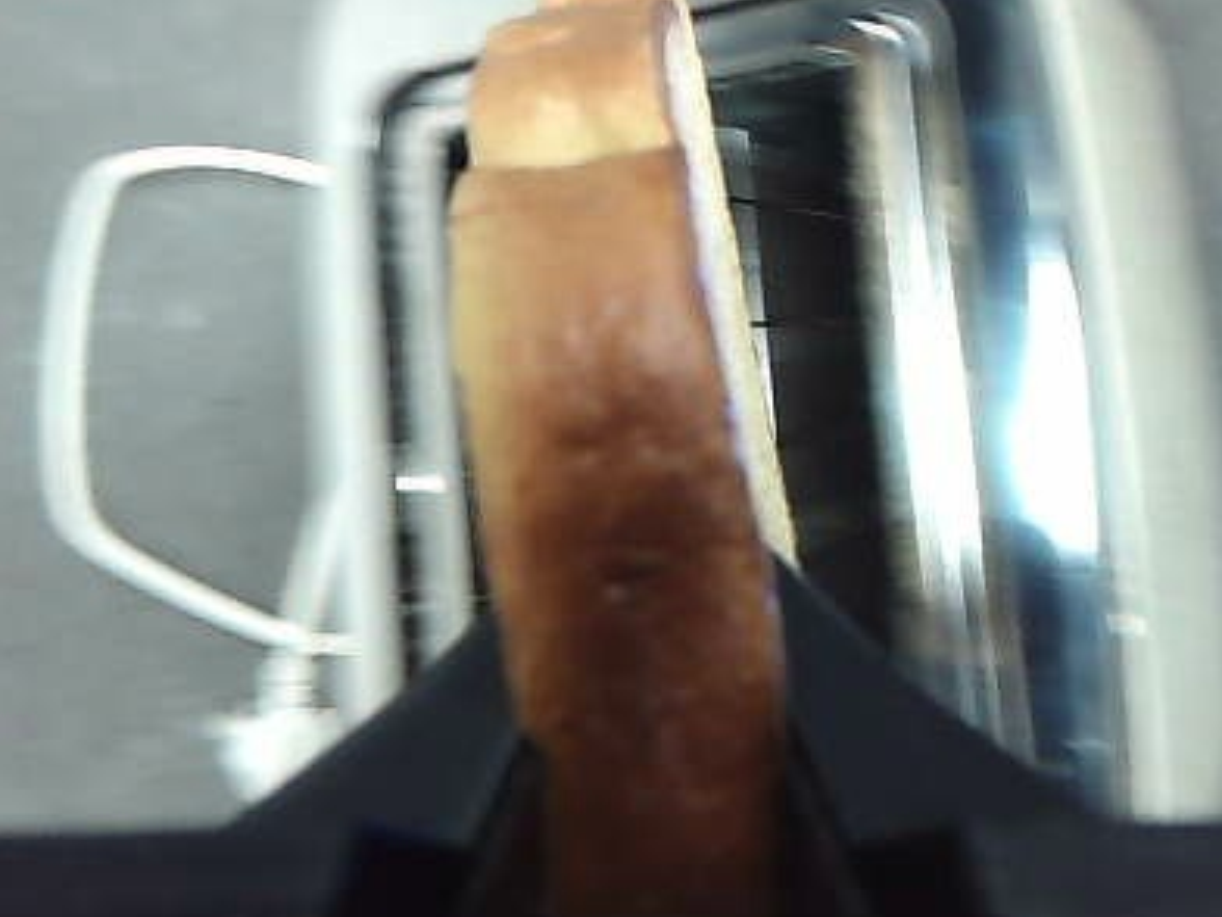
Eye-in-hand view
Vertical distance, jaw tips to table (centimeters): 30.2
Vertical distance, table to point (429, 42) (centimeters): 17.9
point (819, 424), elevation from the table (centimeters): 16.4
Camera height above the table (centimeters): 41.3
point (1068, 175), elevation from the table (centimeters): 17.2
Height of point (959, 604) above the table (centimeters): 18.1
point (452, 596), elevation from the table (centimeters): 17.7
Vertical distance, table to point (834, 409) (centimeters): 16.5
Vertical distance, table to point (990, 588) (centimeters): 18.1
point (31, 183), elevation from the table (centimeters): 0.0
